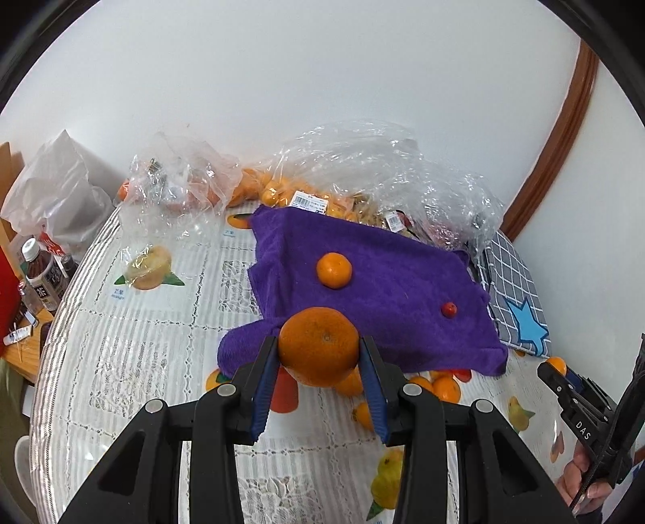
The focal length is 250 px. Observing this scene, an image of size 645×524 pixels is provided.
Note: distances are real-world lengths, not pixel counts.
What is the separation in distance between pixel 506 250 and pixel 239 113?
2.105 ft

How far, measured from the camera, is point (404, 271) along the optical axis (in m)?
0.380

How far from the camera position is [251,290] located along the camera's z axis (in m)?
0.272

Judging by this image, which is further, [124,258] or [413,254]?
[413,254]

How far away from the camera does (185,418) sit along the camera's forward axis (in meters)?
0.064

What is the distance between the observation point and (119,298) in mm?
204

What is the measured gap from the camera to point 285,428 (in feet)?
0.597

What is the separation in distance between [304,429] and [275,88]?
483 millimetres

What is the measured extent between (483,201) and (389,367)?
1.427 ft

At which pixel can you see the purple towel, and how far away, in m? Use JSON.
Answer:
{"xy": [387, 290], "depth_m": 0.334}

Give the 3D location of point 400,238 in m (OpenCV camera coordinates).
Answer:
(0.133, -0.066, 0.388)

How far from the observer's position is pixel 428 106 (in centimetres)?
37.6

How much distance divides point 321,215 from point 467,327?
28.4 centimetres

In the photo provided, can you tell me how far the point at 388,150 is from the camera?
0.415 m

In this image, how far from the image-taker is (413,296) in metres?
0.344

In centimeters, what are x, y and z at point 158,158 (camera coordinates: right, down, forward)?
(-22.2, -16.8, 26.0)

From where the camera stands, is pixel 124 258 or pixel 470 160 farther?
pixel 470 160

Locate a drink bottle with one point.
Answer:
(42,278)

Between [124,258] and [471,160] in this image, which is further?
[471,160]
